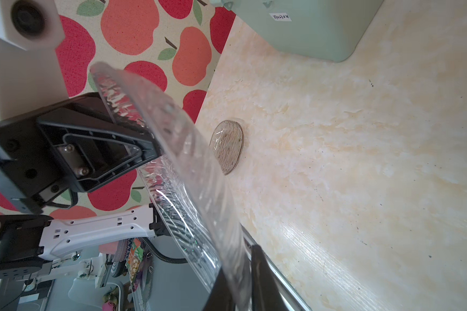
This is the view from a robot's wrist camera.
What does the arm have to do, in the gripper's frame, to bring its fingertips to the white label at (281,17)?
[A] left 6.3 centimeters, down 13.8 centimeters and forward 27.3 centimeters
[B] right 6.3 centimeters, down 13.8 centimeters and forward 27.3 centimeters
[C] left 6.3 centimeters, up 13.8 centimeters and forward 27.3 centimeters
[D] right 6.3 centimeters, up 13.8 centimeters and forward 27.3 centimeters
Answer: [D]
